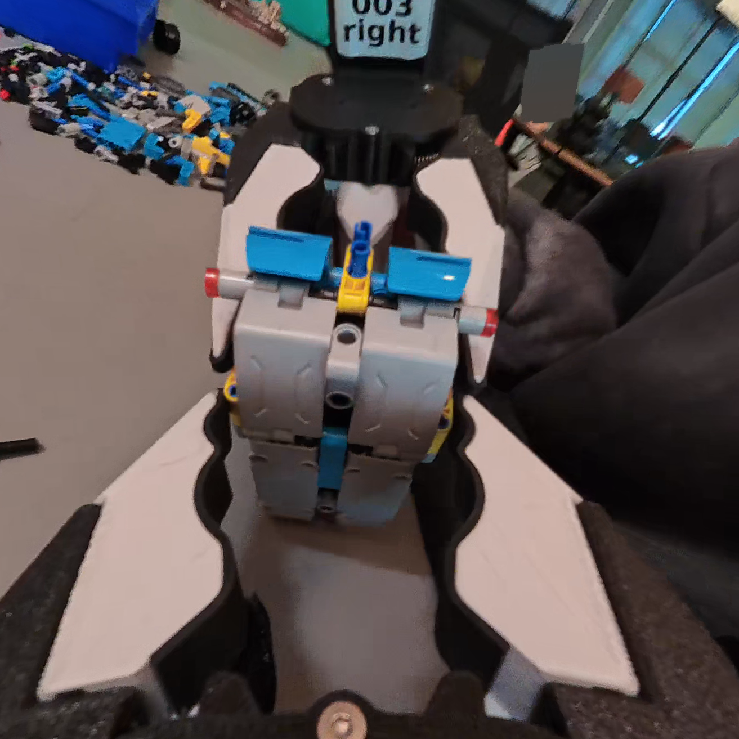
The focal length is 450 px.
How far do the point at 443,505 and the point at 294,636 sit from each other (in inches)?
4.06

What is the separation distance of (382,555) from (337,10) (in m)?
0.231

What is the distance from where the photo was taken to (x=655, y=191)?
32.9 cm

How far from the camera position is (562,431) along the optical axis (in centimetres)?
28.3

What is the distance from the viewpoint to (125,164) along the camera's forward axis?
368mm

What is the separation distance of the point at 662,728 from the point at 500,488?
46 millimetres

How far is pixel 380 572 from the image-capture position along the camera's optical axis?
200 mm

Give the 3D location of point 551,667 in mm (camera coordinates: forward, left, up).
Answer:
(57, -25, -41)

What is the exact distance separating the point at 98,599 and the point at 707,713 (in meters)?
0.085

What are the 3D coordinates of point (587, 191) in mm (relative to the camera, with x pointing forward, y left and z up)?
(3860, -1677, 1310)

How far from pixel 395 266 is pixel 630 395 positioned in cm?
17.9

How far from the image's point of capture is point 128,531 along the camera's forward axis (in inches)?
3.02

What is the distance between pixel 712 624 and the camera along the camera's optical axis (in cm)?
19.8

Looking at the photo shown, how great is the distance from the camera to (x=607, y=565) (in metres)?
0.074

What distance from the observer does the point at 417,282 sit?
12.6 cm

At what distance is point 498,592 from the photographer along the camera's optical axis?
0.068 metres

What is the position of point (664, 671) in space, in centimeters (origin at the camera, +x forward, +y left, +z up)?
(5.8, -4.0, -4.1)
